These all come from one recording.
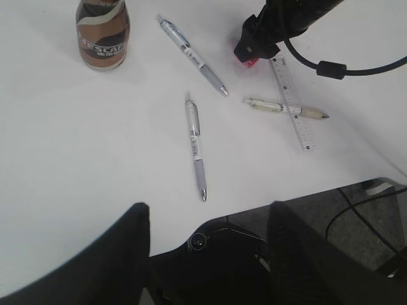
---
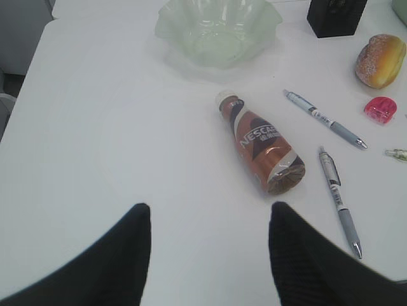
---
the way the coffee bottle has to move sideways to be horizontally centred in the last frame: left.
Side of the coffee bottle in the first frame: left.
